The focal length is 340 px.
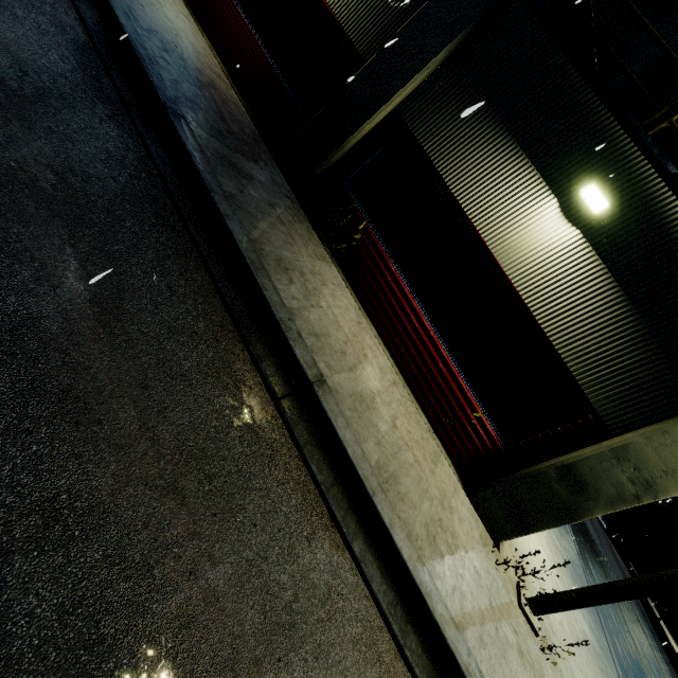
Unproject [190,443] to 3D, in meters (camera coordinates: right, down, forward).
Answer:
(-1.13, 0.79, 2.57)

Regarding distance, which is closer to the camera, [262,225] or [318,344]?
[318,344]

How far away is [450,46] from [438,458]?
23.4 feet

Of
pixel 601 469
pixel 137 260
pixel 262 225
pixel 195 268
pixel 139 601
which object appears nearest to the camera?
pixel 139 601

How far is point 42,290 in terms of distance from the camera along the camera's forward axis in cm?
229

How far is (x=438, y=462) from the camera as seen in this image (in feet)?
18.7

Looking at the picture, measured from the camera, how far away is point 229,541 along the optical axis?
7.94 feet

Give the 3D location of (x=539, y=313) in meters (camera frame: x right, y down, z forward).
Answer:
(3.42, -0.44, 5.78)

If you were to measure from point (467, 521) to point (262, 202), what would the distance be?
6046 millimetres

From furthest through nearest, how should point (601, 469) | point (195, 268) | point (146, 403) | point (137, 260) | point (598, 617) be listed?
point (598, 617), point (601, 469), point (195, 268), point (137, 260), point (146, 403)

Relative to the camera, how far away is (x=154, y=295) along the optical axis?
3.03 meters

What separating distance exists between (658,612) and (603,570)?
19.8m

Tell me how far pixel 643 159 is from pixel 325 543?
6828 millimetres

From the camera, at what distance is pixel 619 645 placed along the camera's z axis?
10.8m

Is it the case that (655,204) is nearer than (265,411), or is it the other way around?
(265,411)

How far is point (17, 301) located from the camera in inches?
83.8

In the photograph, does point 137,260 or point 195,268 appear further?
point 195,268

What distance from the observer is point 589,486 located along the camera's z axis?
5492mm

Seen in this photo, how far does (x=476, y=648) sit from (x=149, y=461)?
408 cm

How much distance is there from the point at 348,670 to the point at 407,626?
0.94 m

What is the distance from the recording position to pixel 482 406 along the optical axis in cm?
637

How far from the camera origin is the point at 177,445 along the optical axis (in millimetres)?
2480

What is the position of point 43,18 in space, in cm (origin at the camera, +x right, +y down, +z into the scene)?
(-331, -360, 381)
